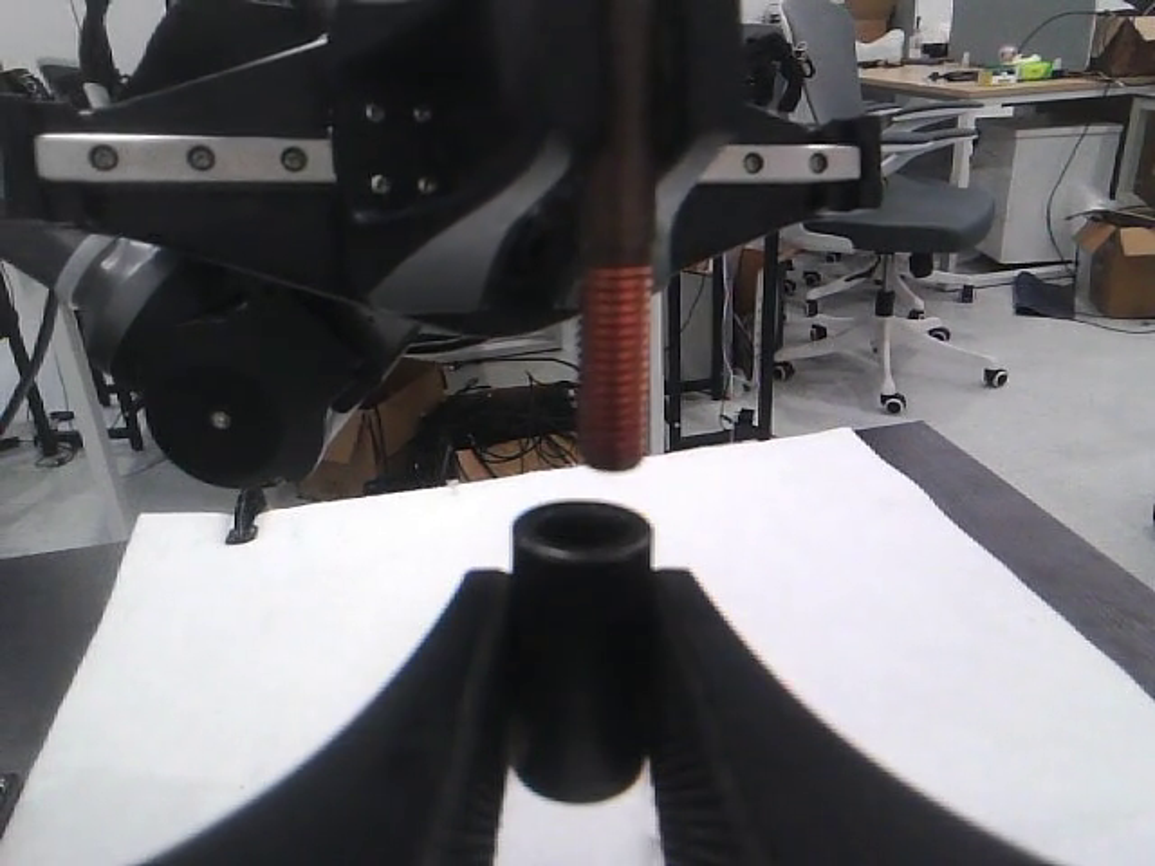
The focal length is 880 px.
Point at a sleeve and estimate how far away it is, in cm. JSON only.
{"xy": [580, 661], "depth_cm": 10.3}
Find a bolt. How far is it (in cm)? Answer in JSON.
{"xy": [612, 359], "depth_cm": 11.6}
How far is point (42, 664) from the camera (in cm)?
55.8
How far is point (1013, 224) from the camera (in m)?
3.382
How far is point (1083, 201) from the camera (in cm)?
332.8
